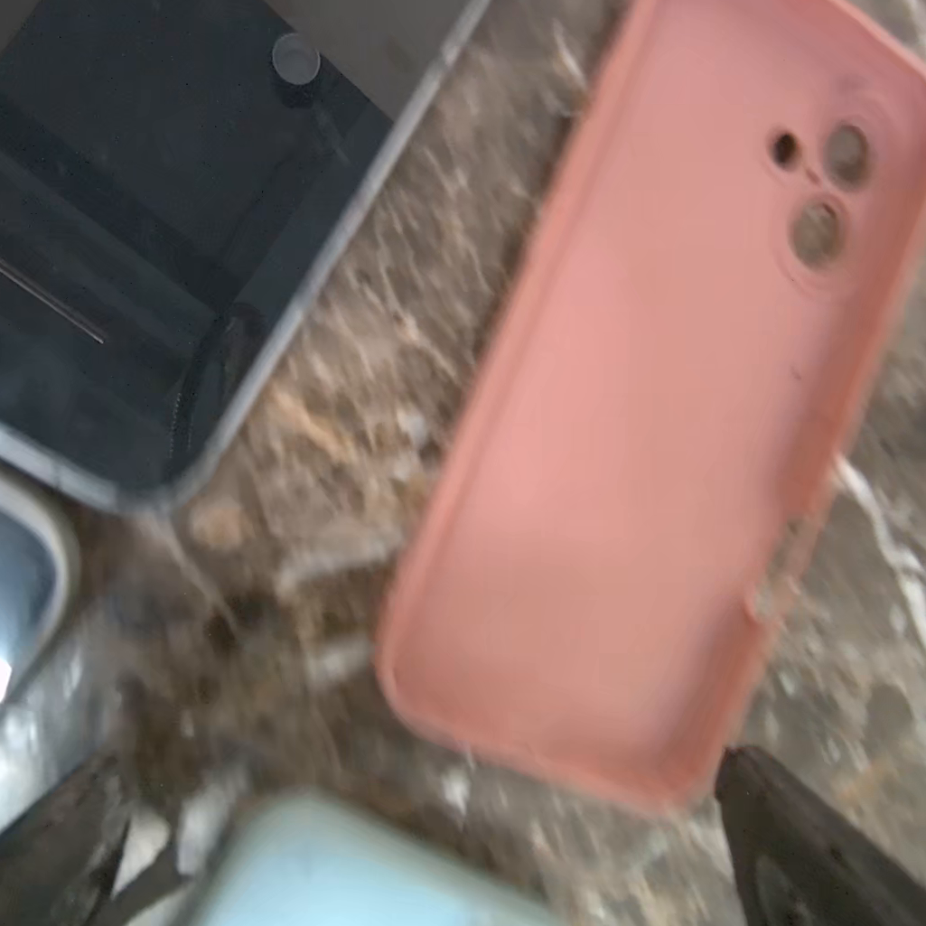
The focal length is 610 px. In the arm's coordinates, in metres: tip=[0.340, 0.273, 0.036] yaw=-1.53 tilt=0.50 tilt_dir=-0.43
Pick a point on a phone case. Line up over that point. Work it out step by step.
Phone case: at (603, 565)
Going straight down, the gripper lands at: (393, 724)
Error right in the image: about 0.041 m
Error up in the image: about 0.025 m
Image right, in the arm's axes = (cos(yaw), sin(yaw)) = (cos(-1.53), sin(-1.53)) = (0.041, -0.999)
Image up, in the arm's axes = (-sin(yaw), cos(yaw)) = (0.999, 0.041)
Move = error right * image right + error up * image up = 0.041 * (0.041, -0.999) + 0.025 * (0.999, 0.041) = (0.027, -0.040) m
Goal = tip + move = (0.340, 0.273) + (0.027, -0.040) = (0.367, 0.233) m
Length of the move = sqrt(0.027^2 + (-0.040)^2) = 0.048 m
Lined up before the move (within 0.02 m)? 0.048 >= 0.02, so no
